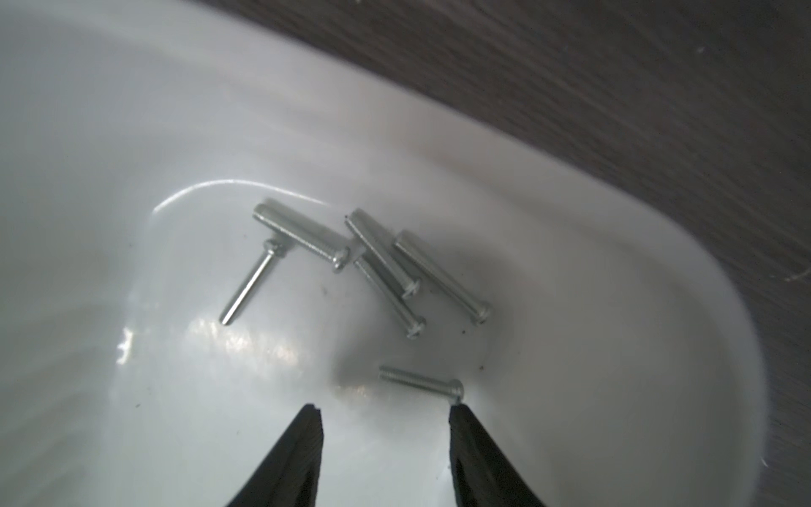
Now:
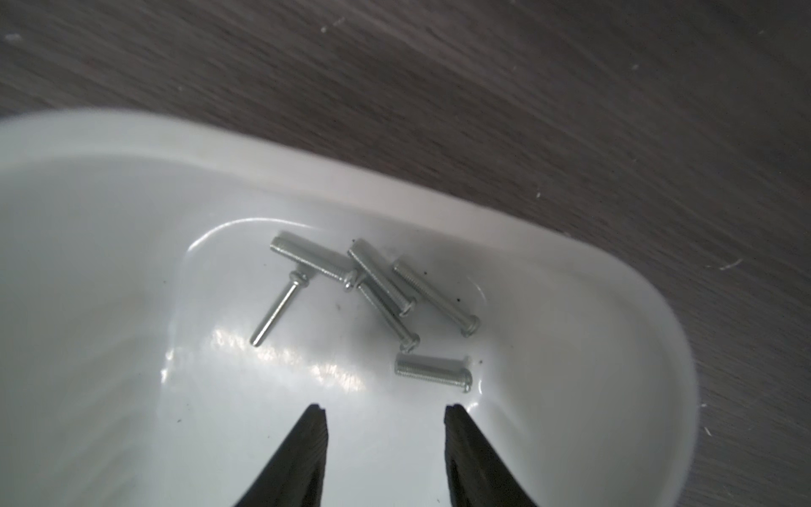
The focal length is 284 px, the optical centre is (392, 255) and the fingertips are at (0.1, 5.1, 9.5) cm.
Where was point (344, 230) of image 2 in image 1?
[340, 201]
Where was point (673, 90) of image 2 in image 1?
[742, 77]
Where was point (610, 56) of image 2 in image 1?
[673, 37]
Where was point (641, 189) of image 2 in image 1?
[700, 187]
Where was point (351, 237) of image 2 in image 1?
[347, 210]
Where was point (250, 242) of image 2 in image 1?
[229, 209]
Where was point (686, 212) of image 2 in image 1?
[750, 215]
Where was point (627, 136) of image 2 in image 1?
[687, 127]
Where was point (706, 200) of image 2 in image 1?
[774, 201]
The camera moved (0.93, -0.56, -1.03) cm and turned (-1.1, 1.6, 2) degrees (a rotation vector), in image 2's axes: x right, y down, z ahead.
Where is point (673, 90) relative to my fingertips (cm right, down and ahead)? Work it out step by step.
Same point in image 1: (742, 77)
Lens distortion: small
With the camera's turn undone = (742, 77) rotated by (1.1, -1.6, -2) degrees = (721, 64)
Disparity in x = 721 - 673 = 48 px
Pixels from centre = 721 - 392 = 329 px
Depth = (focal length * move right - pixels from centre * move ahead) / disparity = (284 * 0.93 - 329 * (-1.03)) / 48 = (264.12 - (-338.87)) / 48 = 602.99 / 48 = 12.6 cm
Right of the camera: about 12.5 cm
Down from the camera: about -6.9 cm
Offset = (right, down, depth) - fingertips = (12.5, -6.9, 12.6) - (0.1, 5.1, 9.5) = (12.4, -12.0, 3.1) cm
Between the fingers? no
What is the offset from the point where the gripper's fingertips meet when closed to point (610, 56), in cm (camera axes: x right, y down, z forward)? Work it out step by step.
Same point in image 1: (673, 37)
Lens distortion: small
With the camera's turn undone = (673, 37) rotated by (1.1, -1.6, -2) degrees = (654, 25)
Disparity in x = 654 - 610 = 44 px
Pixels from centre = 654 - 392 = 262 px
Depth = (focal length * move right - pixels from centre * move ahead) / disparity = (284 * 0.93 - 262 * (-1.03)) / 44 = (264.12 - (-269.86)) / 44 = 533.98 / 44 = 12.1 cm
Right of the camera: about 9.4 cm
Down from the camera: about -7.9 cm
Offset = (right, down, depth) - fingertips = (9.4, -7.9, 12.1) - (0.1, 5.1, 9.5) = (9.3, -13.0, 2.6) cm
Between the fingers? no
